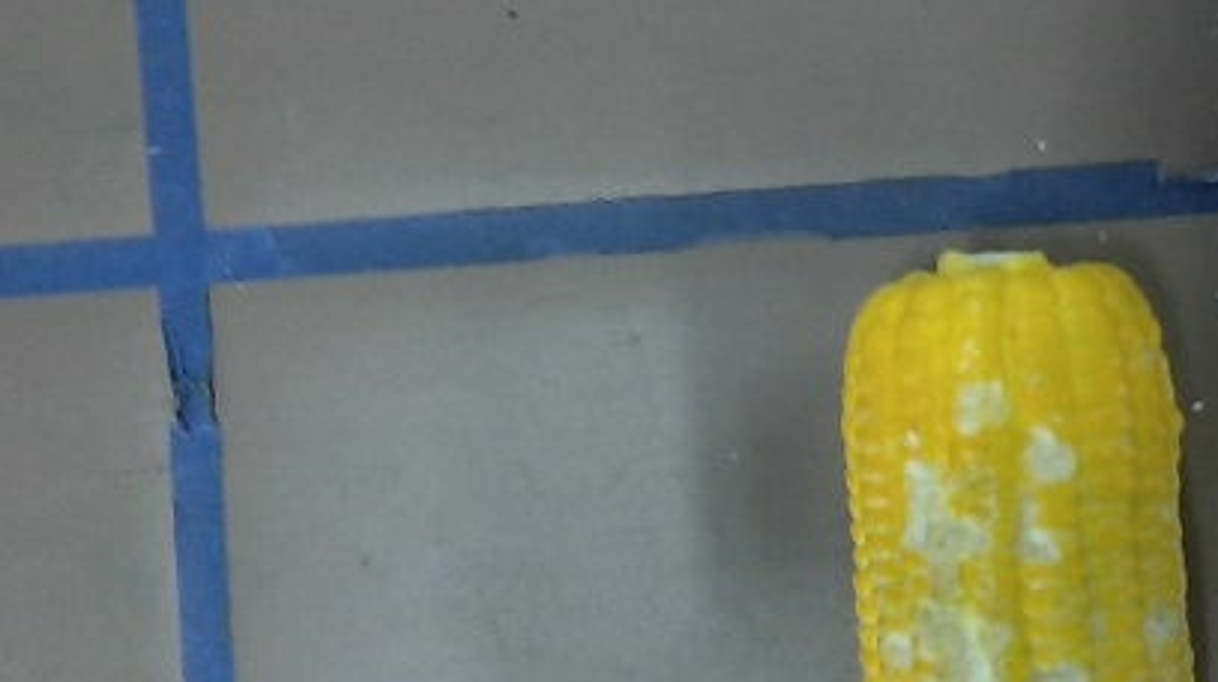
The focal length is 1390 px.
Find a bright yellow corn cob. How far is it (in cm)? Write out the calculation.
Pixel: (1010, 387)
Opposite edges: (867, 672), (1189, 654)
Size in pixels = √((1189 − 867)² + (672 − 654)²) = 323 px
Actual size ≈ 4.8 cm
Depth = focal length × actual size / size in pixels = 1390 × 4.8 / 323 = 20.7 cm
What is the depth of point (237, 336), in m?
0.255
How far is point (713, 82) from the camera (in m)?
0.244
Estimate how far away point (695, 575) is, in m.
0.249
